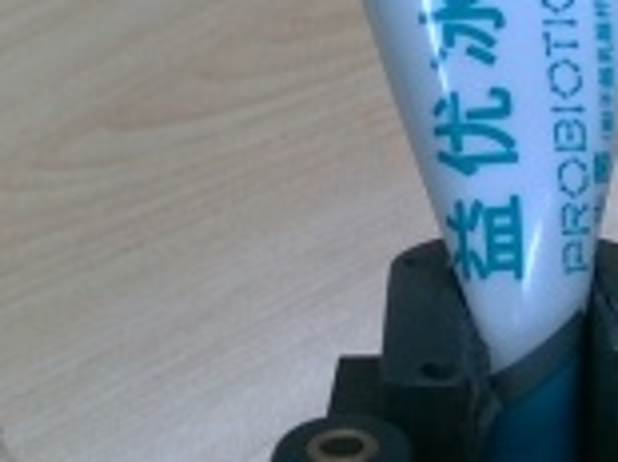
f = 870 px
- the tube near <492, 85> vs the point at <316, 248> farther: The point at <316, 248>
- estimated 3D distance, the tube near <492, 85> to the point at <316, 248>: 16cm
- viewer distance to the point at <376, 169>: 24cm
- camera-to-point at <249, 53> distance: 26cm
